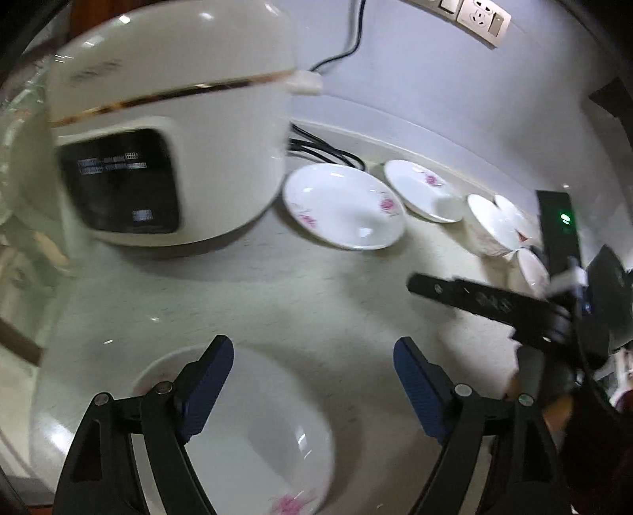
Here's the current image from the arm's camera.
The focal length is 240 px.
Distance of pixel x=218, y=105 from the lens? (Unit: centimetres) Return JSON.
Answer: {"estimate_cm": 8.8}
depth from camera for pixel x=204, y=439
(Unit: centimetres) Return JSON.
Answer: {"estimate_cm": 11.8}
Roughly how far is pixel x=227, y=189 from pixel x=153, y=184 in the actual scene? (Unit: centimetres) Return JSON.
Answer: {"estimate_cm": 4.4}
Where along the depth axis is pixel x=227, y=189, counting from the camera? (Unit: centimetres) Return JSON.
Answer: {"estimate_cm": 12.9}
